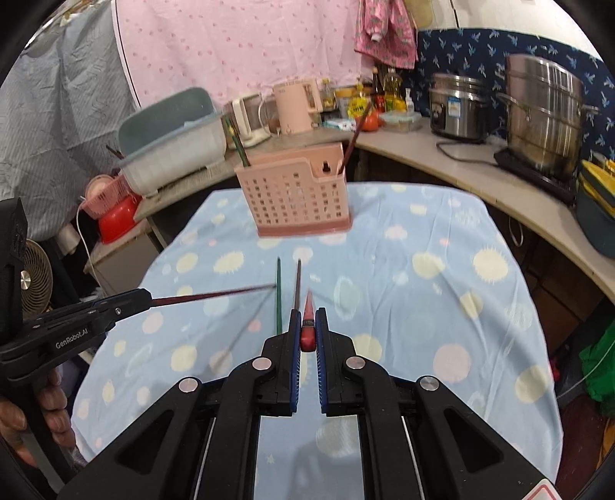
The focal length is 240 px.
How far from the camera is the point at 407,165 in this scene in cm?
61.2

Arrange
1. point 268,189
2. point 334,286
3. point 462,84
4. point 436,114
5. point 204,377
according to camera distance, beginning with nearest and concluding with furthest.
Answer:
1. point 204,377
2. point 334,286
3. point 268,189
4. point 462,84
5. point 436,114

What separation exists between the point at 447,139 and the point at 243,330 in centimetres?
92.0

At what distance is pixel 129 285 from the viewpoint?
0.745 m

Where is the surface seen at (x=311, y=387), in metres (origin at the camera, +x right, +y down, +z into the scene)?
(0.002, 0.142, 0.236)

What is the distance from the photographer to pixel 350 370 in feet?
0.233

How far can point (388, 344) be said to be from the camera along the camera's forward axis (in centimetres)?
25.5

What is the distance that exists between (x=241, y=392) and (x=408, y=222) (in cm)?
41.1

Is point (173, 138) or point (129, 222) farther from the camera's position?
point (129, 222)

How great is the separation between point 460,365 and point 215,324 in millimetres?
331

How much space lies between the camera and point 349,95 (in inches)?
35.66

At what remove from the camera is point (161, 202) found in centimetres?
61.5

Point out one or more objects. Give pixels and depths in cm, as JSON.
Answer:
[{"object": "green chopstick", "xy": [279, 296], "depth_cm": 34.2}, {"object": "pink perforated utensil holder", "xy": [298, 196], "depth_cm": 39.7}, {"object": "brown chopstick", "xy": [297, 285], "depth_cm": 35.4}, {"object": "bright red chopstick", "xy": [308, 327], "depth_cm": 11.4}]

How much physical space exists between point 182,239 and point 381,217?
1.483 feet

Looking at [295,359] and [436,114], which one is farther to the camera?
[436,114]

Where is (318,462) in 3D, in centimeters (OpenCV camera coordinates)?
(0.9, 19.7, 16.9)

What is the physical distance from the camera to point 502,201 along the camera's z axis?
38.0 cm

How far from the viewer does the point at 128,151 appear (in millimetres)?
658
